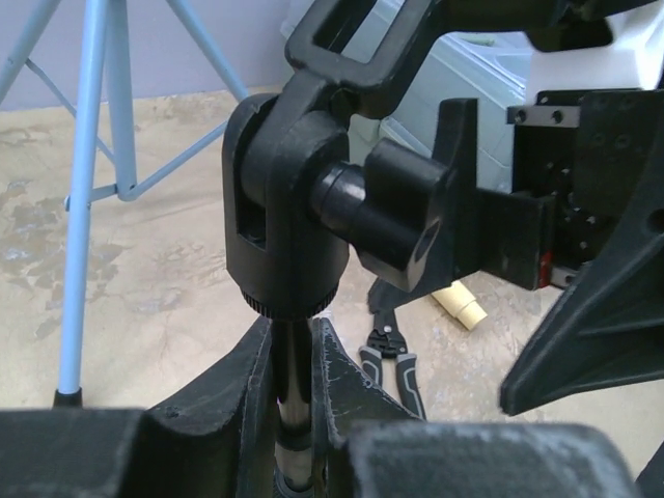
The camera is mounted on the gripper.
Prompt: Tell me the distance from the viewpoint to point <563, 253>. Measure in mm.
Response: 230mm

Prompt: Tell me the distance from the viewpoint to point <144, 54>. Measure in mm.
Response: 588mm

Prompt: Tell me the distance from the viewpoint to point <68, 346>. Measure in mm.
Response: 298mm

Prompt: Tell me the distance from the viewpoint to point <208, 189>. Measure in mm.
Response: 528mm

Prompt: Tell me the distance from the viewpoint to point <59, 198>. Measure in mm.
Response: 457mm

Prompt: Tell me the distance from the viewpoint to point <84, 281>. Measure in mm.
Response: 299mm

